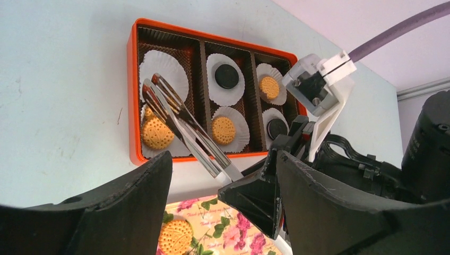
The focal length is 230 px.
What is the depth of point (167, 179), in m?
0.138
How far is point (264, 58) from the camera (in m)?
0.456
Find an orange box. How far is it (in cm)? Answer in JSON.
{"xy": [186, 33], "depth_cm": 36.1}
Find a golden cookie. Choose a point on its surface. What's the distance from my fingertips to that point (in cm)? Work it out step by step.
Where the fingertips would meet: pixel (223, 155), depth ≈ 14.9 cm
Golden cookie: pixel (224, 131), depth ≈ 39.7 cm
Ahead = object depth - fingertip depth = 39.7 - 14.9 = 24.8 cm
Right of the fingertips ≈ -0.2 cm
Down from the fingertips ≈ -1.2 cm
Straight-line distance = √(ahead² + right² + down²) = √(24.8² + (-0.2)² + (-1.2)²) = 24.8 cm
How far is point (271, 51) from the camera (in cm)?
44.1
